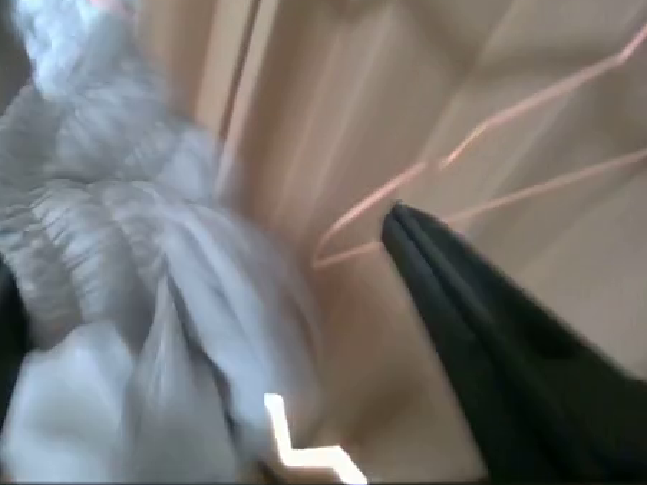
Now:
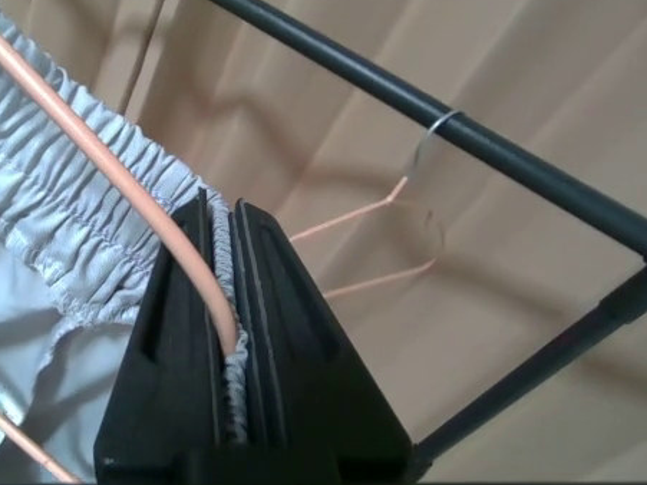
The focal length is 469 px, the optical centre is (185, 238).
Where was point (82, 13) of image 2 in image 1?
out of view
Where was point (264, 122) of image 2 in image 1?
[420, 11]
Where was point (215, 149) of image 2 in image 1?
[359, 57]
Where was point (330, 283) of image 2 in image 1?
[513, 197]
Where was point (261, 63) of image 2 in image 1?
out of view
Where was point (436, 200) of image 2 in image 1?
out of view
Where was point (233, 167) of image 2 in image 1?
[381, 74]
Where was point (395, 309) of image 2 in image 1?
[608, 220]
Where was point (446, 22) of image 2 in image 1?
out of view
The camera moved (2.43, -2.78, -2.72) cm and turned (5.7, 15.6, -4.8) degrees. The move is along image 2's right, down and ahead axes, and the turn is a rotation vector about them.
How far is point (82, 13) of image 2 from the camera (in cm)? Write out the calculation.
Same point in image 1: out of view, so can't triangulate
Depth ~ 64.8 cm
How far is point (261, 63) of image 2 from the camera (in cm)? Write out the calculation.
Same point in image 1: out of view, so can't triangulate
Depth ~ 58.8 cm
